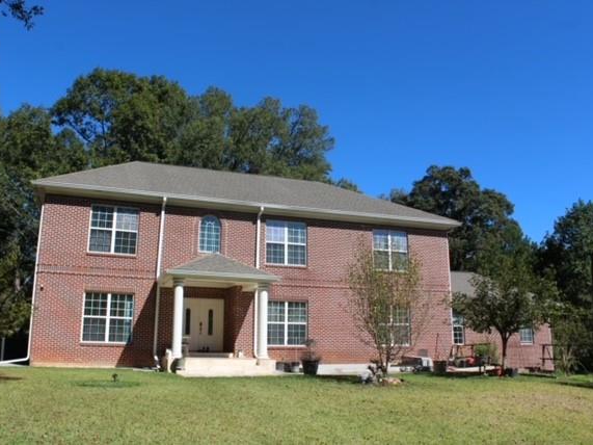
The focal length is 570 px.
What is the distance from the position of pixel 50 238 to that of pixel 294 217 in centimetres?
911

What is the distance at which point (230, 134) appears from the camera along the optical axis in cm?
4420

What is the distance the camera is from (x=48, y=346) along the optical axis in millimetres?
18552

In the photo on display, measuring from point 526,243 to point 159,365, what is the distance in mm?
39323

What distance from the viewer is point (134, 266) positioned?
20050mm

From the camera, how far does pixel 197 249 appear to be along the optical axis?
2109cm

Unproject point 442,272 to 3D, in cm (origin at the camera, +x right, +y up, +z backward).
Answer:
(637, -219, -2482)

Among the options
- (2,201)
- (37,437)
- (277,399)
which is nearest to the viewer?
(37,437)

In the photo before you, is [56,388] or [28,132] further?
[28,132]

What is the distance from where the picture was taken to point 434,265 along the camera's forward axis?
2470cm

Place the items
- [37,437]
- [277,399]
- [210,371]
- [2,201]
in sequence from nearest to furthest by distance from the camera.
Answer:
[37,437] → [277,399] → [210,371] → [2,201]

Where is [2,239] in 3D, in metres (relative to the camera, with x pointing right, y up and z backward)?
(-17.76, -1.03, -33.82)

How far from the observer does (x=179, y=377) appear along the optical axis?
53.7 feet

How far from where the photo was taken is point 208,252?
2122cm

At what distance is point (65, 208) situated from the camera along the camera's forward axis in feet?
63.9

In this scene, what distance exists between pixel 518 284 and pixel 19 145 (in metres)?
29.7

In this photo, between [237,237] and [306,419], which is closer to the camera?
[306,419]

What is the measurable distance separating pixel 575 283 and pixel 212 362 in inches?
1250

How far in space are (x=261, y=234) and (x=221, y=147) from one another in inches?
706

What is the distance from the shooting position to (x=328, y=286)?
897 inches

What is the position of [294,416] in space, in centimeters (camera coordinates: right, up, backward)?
(-4, -350, -1024)

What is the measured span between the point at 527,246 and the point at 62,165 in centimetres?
3650
